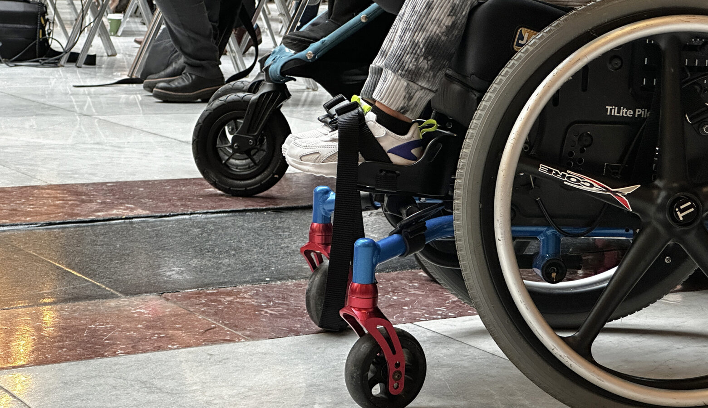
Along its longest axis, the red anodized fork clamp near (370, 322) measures fifteen centimetres.
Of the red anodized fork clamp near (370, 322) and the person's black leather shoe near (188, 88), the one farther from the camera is the person's black leather shoe.
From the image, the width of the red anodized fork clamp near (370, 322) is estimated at four centimetres.
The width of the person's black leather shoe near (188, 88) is ten centimetres.
